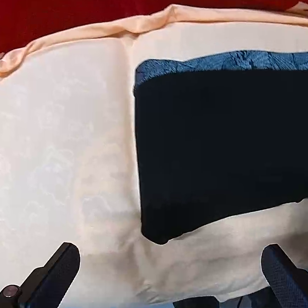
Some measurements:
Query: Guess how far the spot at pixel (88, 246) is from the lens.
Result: Its depth is about 0.273 m.
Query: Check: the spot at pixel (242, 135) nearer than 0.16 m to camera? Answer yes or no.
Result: no
